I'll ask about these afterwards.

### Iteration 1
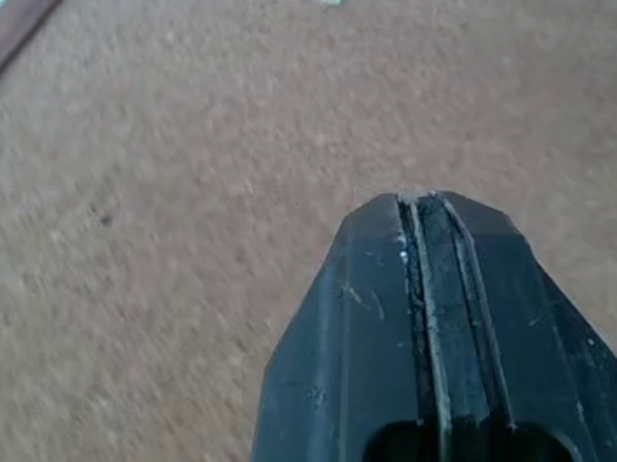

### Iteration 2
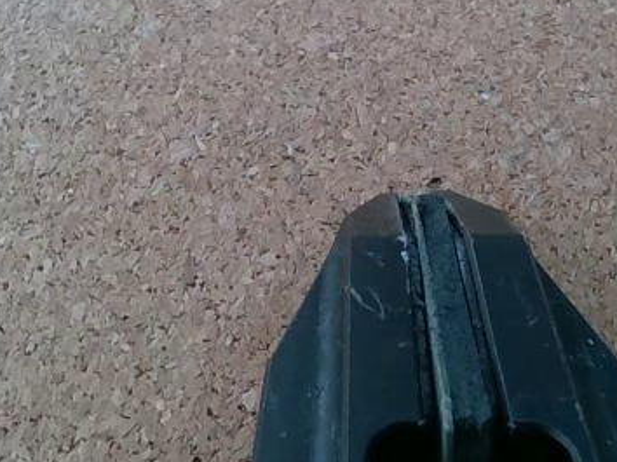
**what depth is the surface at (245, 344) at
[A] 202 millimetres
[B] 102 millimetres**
B

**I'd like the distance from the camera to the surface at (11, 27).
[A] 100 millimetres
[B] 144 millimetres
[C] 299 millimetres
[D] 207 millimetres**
B

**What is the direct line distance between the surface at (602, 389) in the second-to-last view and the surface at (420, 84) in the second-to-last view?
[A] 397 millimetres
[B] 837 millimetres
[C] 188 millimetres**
C

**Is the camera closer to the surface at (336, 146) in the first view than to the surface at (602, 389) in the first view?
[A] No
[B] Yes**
A

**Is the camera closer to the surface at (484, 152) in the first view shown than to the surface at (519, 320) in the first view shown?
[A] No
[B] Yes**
A

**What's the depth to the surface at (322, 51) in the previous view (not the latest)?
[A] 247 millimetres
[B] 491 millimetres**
A

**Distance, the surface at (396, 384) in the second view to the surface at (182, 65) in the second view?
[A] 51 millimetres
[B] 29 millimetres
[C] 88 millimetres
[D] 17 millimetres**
C

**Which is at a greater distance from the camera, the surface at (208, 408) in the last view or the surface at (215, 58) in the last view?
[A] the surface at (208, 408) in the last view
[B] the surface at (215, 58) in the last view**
B

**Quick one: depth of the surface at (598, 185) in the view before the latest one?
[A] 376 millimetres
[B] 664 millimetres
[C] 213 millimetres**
C

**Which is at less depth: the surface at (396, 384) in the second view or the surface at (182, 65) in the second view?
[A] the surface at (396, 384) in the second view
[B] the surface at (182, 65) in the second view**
A

